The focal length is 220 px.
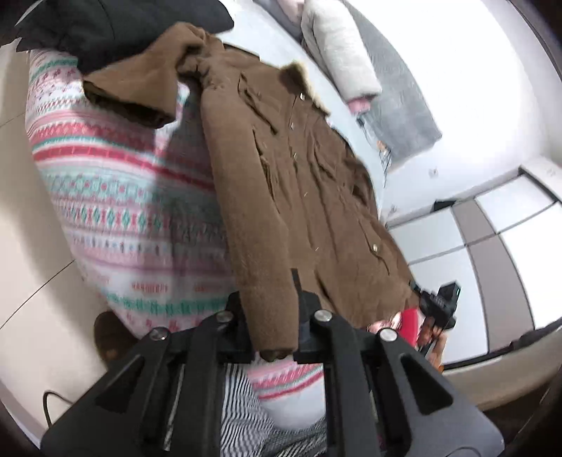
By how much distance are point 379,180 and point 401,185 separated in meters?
0.919

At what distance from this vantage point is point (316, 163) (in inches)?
19.87

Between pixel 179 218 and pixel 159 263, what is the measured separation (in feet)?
0.175

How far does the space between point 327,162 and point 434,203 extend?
194.9 centimetres

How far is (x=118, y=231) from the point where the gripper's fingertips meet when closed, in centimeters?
15.2

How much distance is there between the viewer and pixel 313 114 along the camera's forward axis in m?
0.554

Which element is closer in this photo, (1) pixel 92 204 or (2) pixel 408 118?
(1) pixel 92 204

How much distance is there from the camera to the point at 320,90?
970 mm

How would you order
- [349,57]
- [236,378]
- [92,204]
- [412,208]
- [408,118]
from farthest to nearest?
[412,208], [408,118], [349,57], [236,378], [92,204]

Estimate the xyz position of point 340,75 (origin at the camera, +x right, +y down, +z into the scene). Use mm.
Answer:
(457, -1014, 1158)

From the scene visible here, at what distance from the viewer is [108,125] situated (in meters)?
0.173

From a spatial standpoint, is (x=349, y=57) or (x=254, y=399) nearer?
(x=254, y=399)

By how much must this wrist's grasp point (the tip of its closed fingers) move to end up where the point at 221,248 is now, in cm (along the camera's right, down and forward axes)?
(-5.8, -0.8, 10.7)

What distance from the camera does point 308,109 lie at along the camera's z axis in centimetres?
53.4

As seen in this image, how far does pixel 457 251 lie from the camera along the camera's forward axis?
1346 millimetres

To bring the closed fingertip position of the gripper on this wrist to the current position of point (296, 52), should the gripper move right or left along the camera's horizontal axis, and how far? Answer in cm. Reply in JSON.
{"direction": "right", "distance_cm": 13.6}

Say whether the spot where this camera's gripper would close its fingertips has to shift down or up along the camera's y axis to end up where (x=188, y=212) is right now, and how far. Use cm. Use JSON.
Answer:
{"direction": "up", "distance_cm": 4.8}

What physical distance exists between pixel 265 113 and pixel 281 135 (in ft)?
0.196

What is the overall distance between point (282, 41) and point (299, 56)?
13.5 cm

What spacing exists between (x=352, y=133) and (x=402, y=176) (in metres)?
1.094

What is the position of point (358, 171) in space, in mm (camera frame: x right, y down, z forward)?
(287, -181, 677)

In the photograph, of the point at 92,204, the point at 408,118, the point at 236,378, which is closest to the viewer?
the point at 92,204

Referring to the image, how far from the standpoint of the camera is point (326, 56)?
1.112 metres

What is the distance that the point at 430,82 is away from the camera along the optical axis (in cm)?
118.5

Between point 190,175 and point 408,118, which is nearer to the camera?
point 190,175

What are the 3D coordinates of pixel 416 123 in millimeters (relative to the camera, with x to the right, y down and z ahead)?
(1249, -882, 1424)

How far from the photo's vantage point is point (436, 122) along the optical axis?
1.359 metres
